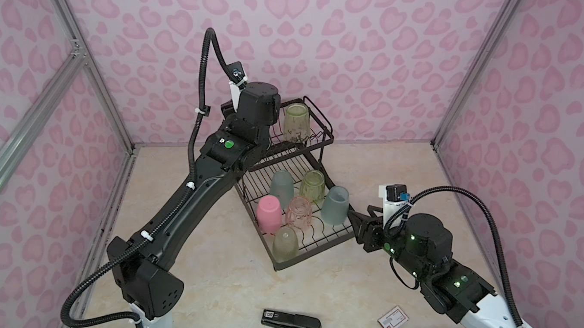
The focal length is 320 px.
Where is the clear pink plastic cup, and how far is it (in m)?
(298, 210), 0.970 m
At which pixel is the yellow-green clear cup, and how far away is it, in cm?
(311, 185), 96.8 cm
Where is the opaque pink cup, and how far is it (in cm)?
(268, 208), 89.5 cm
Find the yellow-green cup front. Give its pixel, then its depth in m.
(285, 240), 0.853 m
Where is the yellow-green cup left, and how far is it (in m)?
(296, 115), 0.912 m
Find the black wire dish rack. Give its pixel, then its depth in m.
(299, 209), 0.967 m
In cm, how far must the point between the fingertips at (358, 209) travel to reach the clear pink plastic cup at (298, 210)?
25.1
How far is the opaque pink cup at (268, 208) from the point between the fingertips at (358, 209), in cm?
25.3
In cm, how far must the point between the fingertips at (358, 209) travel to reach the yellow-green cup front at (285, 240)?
21.3
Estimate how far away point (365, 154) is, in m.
1.20
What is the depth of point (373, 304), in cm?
85.5
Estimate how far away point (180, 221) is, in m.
0.48
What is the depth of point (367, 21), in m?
0.92
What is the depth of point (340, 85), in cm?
108.1
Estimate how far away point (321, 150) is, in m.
1.01
